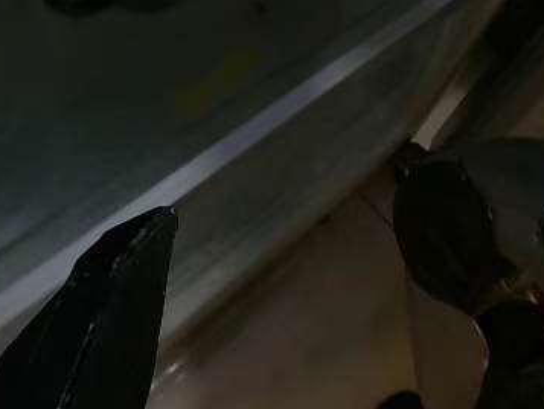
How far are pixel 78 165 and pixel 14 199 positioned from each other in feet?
0.130

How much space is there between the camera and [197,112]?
399mm

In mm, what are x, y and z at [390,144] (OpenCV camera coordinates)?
(144, -73, 740)

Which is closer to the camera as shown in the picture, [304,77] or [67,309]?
[67,309]

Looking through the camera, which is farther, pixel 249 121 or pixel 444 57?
pixel 444 57

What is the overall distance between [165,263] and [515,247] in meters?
0.275

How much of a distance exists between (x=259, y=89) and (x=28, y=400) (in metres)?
0.355

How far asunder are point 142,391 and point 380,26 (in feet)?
1.281

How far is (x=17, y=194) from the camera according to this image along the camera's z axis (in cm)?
37.3

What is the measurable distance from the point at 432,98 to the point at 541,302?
386 mm

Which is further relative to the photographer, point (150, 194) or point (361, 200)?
point (361, 200)

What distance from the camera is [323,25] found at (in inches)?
17.29

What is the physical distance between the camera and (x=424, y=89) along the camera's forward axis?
0.664m

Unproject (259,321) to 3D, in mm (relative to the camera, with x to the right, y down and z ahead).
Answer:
(-13, 135, 738)

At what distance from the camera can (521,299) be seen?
360 mm

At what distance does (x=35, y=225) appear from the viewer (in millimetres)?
363

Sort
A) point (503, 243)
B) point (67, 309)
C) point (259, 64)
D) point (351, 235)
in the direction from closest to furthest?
1. point (67, 309)
2. point (503, 243)
3. point (259, 64)
4. point (351, 235)

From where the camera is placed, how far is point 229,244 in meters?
0.597

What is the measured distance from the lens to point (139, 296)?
0.091 meters

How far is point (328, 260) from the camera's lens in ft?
2.554

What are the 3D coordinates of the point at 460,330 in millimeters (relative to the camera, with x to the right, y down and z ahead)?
(120, 80, 390)

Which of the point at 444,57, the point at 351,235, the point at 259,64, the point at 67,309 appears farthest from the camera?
the point at 351,235

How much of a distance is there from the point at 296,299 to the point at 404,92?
0.916ft
